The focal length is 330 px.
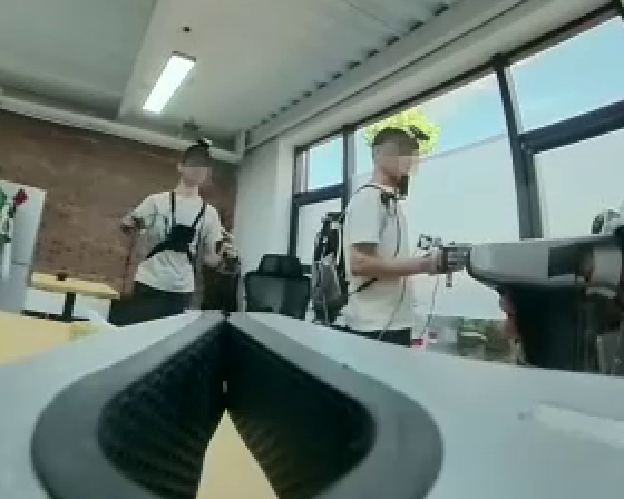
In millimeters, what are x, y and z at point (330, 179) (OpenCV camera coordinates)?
(224, -757, 3719)

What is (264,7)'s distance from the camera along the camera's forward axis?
1997 millimetres

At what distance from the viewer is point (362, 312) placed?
1.396 meters

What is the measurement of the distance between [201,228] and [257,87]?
6.847 feet

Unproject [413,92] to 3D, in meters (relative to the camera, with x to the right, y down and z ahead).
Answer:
(0.931, -1.289, 2.733)

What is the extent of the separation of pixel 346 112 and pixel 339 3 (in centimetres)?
121.9

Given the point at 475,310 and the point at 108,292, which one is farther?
the point at 475,310

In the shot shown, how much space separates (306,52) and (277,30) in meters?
0.390

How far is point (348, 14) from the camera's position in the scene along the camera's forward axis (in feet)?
6.959

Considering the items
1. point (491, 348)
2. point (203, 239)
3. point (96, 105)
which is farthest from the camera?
point (96, 105)

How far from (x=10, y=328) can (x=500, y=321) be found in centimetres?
256.4

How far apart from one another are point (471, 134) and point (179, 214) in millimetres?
2152

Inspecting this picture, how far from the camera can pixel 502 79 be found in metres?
2.136

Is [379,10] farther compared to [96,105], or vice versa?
[96,105]

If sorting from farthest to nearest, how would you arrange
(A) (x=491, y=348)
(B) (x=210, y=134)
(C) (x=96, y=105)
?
(B) (x=210, y=134) → (C) (x=96, y=105) → (A) (x=491, y=348)

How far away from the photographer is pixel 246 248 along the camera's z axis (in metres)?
4.387

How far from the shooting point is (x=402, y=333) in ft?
4.620

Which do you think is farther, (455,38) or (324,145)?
(324,145)

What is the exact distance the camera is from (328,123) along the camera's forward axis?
3417mm

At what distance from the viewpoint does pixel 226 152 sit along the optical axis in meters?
4.378

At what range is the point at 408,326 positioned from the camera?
1428 millimetres

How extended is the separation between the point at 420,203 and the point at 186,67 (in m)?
2.182

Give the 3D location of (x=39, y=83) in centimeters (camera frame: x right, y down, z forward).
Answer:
(-316.5, -181.1, 273.4)
